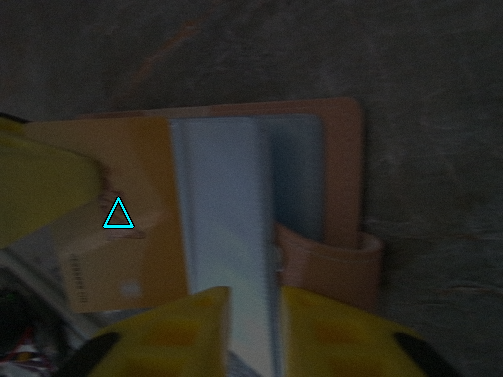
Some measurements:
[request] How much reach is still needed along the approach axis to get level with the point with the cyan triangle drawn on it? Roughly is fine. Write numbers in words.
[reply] four centimetres
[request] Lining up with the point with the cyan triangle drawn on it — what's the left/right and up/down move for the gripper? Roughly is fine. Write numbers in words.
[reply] six centimetres to the left; one centimetre up
